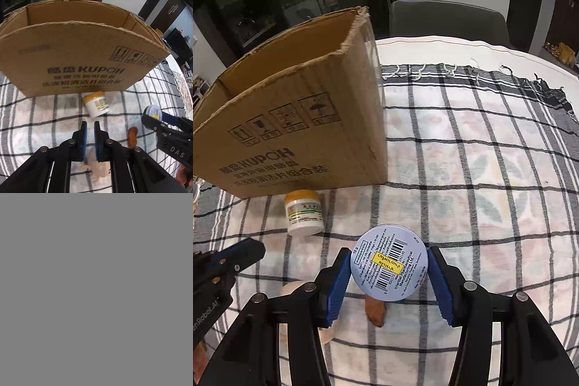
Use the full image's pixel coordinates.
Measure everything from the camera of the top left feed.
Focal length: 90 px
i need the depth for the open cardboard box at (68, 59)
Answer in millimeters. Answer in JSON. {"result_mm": 87}
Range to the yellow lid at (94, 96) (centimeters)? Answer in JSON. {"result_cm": 16.2}
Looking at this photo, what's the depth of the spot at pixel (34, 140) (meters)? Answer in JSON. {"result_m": 0.131}
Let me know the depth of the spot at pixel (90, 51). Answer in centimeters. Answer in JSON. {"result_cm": 8.2}
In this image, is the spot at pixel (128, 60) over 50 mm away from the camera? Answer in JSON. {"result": true}
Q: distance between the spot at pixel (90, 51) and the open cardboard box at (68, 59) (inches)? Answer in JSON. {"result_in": 0.9}
